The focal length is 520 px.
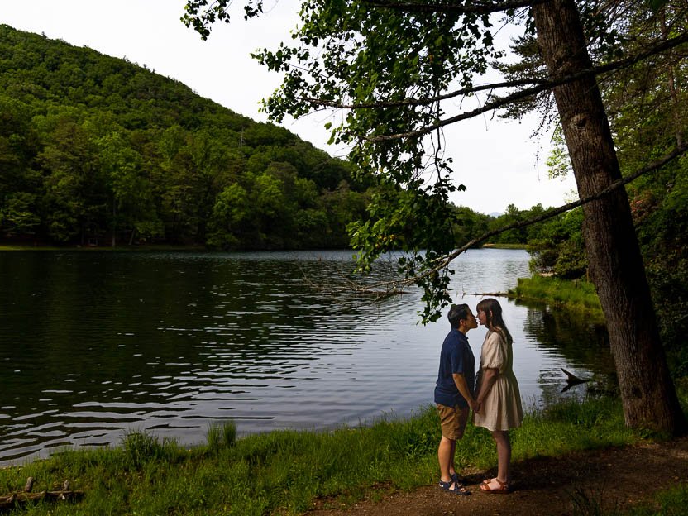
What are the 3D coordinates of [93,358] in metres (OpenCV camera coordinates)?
(-7.74, 3.10, 15.60)

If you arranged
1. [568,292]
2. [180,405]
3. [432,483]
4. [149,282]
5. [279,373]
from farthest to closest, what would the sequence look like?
[149,282]
[568,292]
[279,373]
[180,405]
[432,483]

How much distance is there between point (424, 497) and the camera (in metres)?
5.46

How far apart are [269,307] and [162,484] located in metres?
22.2

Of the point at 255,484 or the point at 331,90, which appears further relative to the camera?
the point at 331,90

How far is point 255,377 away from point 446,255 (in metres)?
9.77

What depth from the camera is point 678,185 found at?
15302 millimetres

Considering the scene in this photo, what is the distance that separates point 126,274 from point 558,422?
41.6 metres

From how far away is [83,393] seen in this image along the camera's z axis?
12.2m

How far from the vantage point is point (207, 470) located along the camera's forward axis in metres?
7.08

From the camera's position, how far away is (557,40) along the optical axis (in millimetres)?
6693

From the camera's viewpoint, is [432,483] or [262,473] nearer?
[432,483]

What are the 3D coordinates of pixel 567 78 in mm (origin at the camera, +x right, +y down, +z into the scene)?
(2070, -1667, 4862)

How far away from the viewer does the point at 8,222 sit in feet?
250

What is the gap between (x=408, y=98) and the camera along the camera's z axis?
5.59 m

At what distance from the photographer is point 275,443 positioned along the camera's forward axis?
8.32 metres

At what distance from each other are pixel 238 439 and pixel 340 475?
295 centimetres

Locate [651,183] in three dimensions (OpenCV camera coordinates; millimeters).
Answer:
(11915, -2906, 20495)

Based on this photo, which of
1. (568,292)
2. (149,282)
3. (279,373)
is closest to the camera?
(279,373)

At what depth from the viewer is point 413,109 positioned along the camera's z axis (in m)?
5.95

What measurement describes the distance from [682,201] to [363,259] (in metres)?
11.0

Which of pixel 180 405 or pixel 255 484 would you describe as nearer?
pixel 255 484

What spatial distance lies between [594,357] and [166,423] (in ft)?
43.8
